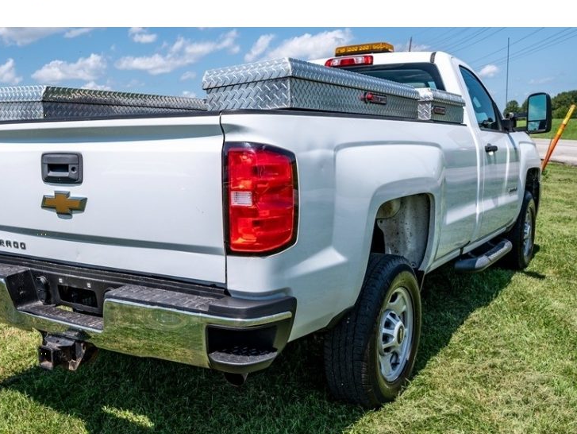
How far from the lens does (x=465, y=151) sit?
13.9 feet

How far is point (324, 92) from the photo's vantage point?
2.77 meters

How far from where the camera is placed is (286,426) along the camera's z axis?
10.0 ft

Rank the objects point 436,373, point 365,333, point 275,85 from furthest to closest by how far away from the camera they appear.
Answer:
point 436,373
point 365,333
point 275,85

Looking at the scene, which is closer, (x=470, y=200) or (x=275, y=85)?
(x=275, y=85)

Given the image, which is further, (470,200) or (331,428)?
(470,200)

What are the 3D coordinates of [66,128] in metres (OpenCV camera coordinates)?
(-1.03, -0.41, 2.70)

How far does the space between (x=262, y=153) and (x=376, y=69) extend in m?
2.93

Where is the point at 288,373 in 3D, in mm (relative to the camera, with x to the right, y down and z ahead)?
(0, 956, 3585)

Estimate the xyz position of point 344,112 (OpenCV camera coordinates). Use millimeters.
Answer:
(267, -504, 2896)

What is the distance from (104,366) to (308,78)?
7.46 ft

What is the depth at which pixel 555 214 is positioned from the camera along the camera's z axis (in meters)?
9.79

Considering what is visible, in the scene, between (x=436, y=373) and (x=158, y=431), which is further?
(x=436, y=373)

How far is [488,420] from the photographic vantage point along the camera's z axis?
10.4 feet

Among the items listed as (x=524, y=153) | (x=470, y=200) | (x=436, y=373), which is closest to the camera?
(x=436, y=373)

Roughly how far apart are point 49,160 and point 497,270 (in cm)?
468

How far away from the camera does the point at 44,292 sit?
114 inches

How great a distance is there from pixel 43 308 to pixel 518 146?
15.3 feet

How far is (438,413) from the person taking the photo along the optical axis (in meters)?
3.22

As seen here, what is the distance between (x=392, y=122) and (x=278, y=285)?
132cm

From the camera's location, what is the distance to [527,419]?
318 cm

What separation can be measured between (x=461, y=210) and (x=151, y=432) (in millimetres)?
2580

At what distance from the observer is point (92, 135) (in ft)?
8.65
